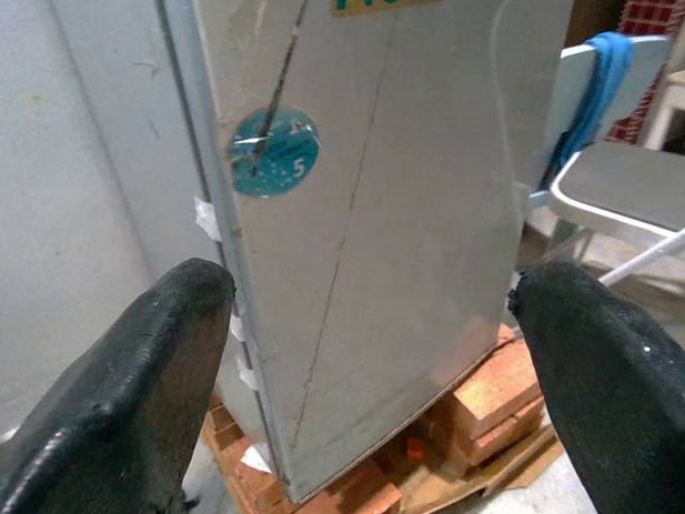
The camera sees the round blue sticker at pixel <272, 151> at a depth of 341 mm.
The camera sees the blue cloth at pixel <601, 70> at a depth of 945 mm.
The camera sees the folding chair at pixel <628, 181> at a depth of 900 mm.
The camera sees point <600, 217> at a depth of 840 mm.
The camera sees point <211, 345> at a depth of 88 mm.
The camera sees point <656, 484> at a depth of 62 mm.
